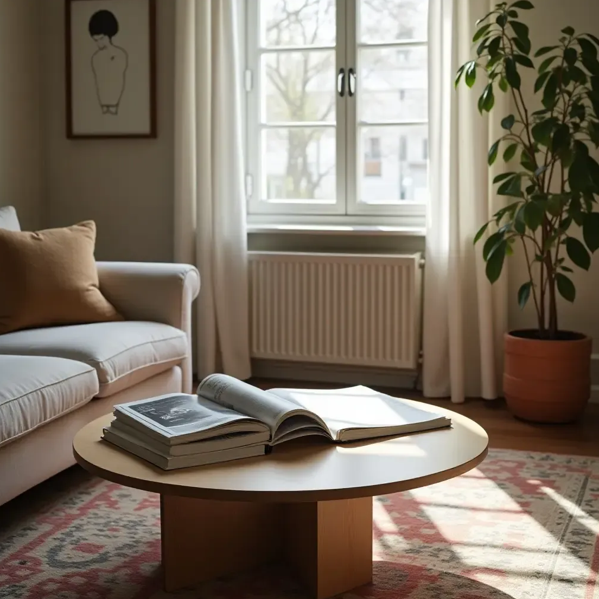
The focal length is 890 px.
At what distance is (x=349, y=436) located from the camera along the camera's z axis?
1.97 m

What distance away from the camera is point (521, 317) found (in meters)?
3.98

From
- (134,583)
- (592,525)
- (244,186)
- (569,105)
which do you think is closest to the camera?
(134,583)

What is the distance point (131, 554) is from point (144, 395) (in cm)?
91

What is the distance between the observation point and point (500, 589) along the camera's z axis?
206 cm

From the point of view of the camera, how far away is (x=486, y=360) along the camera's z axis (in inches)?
153

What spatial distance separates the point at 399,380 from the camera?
4.19 m

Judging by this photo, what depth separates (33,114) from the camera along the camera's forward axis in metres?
4.50

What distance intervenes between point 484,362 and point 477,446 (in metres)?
1.98

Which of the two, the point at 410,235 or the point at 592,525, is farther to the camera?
the point at 410,235

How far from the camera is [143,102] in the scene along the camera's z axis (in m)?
4.36

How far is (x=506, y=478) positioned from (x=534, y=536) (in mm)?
503

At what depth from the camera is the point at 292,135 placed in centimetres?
431

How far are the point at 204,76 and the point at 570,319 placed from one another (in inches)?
78.1

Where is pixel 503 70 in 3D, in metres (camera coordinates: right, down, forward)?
(0.80, -0.90, 3.51)

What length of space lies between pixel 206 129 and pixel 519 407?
6.17 ft

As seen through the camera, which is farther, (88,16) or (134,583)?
(88,16)

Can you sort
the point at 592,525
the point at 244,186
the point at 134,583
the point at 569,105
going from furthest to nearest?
the point at 244,186 > the point at 569,105 > the point at 592,525 > the point at 134,583

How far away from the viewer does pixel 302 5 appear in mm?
4221

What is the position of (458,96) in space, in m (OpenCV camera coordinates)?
(0.68, -0.87, 3.82)

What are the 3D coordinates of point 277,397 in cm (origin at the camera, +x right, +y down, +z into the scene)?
(-5, 22, 203)

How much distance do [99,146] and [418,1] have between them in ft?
5.60
